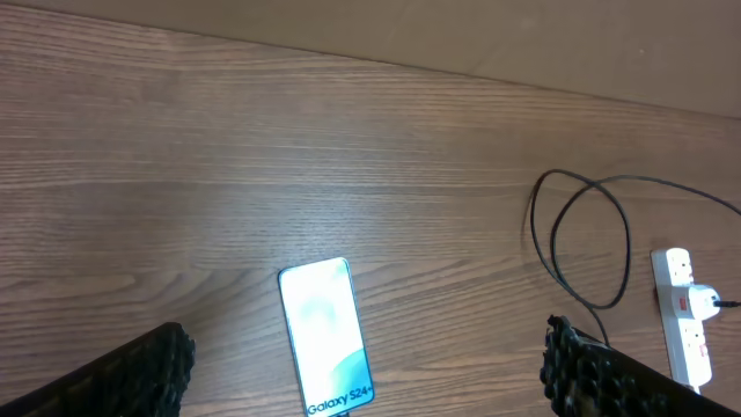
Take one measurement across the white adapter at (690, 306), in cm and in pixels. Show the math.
Real size ~ 20.6 cm
Endpoints: (680, 248), (703, 383)
Size in the image = sqrt((703 - 680)**2 + (383 - 248)**2) = 137 px
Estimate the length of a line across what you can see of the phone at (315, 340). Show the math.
Real size ~ 7.3 cm
Endpoints: (292, 345), (360, 331)
Size in the image = sqrt((360 - 292)**2 + (345 - 331)**2) = 69 px
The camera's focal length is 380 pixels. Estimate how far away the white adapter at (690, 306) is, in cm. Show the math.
Depth = focal length * real size / size in the image = 380 * 20.6 / 137 = 57.1 cm
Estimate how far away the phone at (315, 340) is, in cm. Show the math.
Depth = focal length * real size / size in the image = 380 * 7.3 / 69 = 40.2 cm
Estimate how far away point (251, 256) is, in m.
0.391
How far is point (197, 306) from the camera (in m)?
0.366
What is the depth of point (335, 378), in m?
0.393
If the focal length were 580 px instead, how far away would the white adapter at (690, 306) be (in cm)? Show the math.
Depth = focal length * real size / size in the image = 580 * 20.6 / 137 = 87.2 cm
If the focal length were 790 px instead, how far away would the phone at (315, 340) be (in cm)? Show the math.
Depth = focal length * real size / size in the image = 790 * 7.3 / 69 = 83.6 cm
